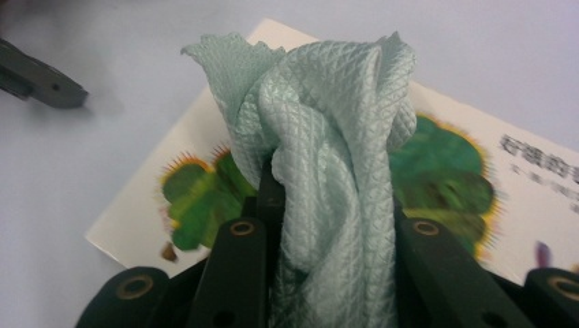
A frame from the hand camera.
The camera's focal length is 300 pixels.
Input: Please report the distance between the lens and the point at [344, 29]. Answer in cm. Number only.
Output: 16.9
Input: Next, the distance between the bunched pale green cloth at [328, 149] and the point at [307, 176]. Answer in cm. Number only.
Output: 1.0
Input: how far away is the bunched pale green cloth at [328, 149] from the camera in this shot
Answer in cm. Number only.
Output: 7.9
Input: What distance separates the point at [530, 159] from the camera? Answer in cm. Number only.
Output: 12.2
Input: Could you check which is nearer to the camera, the point at [363, 194] or the point at [430, 23]?
Output: point at [363, 194]
Input: distance camera the point at [307, 176]
Answer in cm. Number only.
Output: 7.6
